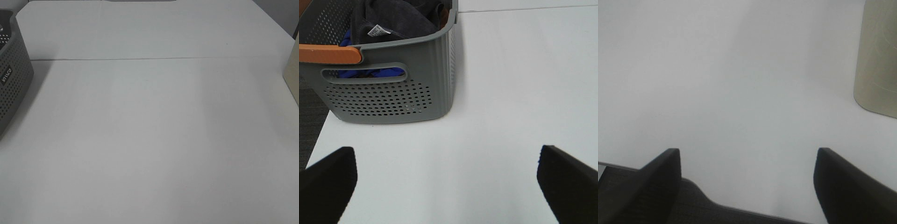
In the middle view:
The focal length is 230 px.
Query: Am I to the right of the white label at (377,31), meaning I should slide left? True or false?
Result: True
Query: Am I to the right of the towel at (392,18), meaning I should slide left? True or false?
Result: True
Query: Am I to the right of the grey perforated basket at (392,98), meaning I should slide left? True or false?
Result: True
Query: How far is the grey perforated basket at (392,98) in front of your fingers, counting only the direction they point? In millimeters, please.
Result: 252 mm in the pointing direction.
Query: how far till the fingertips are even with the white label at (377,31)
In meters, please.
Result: The white label at (377,31): 0.340 m.
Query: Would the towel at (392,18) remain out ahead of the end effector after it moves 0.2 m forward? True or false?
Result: True
